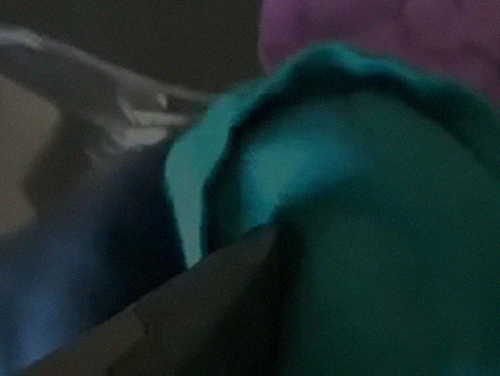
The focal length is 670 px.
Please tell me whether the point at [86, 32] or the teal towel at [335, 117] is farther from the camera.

The point at [86, 32]

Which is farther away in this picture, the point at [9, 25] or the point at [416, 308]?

The point at [9, 25]

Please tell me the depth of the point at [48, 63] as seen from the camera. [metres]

Approx. 0.279 meters

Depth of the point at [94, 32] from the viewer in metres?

Approx. 0.277 meters

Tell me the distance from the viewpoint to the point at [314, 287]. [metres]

Approx. 0.091 meters

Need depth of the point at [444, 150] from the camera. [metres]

Approx. 0.096 meters

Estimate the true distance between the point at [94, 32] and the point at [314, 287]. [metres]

Approx. 0.212 meters

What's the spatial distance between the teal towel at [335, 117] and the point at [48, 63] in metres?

Approx. 0.202 meters

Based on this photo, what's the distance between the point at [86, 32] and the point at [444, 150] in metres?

Approx. 0.211 meters

